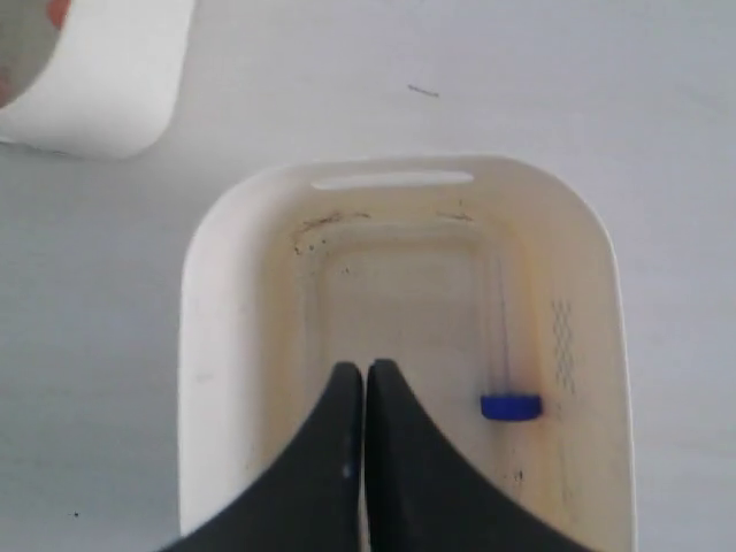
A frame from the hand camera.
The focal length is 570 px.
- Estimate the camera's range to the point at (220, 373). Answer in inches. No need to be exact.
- The point at (220, 373) has a depth from the camera of 11 in.
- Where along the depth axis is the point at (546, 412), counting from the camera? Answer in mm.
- Relative to the camera, the point at (546, 412) sits at a depth of 333 mm.
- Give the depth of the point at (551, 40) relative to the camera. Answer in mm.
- The point at (551, 40) appears at a camera distance of 375 mm.
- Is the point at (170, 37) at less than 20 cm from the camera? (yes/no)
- no
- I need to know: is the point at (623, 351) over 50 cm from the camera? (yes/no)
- no
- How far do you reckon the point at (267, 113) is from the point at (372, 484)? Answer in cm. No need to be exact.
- A string stretched from the point at (267, 113) to the point at (372, 484) would measure 33 cm.
